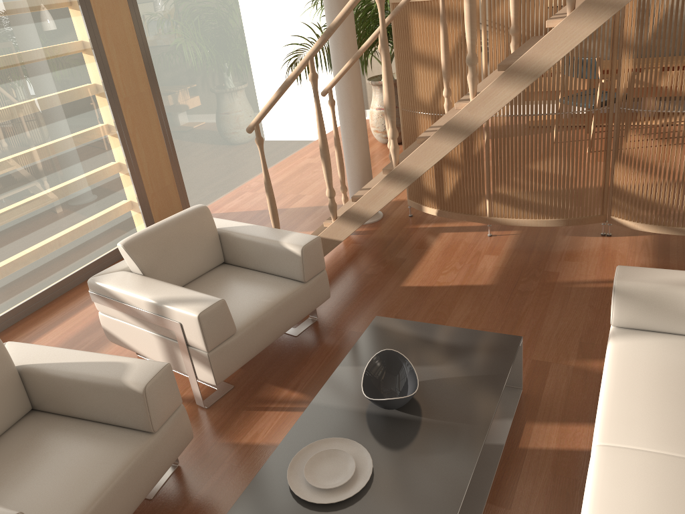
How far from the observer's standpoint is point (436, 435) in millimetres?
2123

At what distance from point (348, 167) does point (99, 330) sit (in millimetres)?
2149

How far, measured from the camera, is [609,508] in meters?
1.66

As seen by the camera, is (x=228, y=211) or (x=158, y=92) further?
(x=228, y=211)

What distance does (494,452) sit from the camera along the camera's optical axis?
7.85 feet

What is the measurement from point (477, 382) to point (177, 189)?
3.70 m

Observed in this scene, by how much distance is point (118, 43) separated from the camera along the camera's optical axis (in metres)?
4.56

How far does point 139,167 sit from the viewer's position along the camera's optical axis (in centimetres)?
485

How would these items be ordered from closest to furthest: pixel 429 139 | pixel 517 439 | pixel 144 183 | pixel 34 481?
pixel 34 481 < pixel 517 439 < pixel 429 139 < pixel 144 183

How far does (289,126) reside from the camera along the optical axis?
6.83 metres

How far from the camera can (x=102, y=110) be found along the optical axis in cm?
448

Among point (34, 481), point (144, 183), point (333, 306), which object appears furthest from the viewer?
point (144, 183)

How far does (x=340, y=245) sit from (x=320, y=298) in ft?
4.00

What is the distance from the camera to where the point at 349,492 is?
193 cm

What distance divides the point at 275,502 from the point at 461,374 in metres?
0.91

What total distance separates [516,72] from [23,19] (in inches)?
126

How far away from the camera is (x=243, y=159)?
610cm

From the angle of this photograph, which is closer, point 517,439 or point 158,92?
point 517,439

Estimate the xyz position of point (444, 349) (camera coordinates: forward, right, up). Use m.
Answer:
(2.58, 0.44, -0.40)

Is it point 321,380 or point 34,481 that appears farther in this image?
point 321,380

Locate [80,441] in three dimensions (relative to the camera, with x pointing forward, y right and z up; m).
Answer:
(2.20, -0.97, -0.68)

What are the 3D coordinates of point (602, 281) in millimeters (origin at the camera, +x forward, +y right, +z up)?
(3486, 1527, -143)

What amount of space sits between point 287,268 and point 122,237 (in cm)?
217
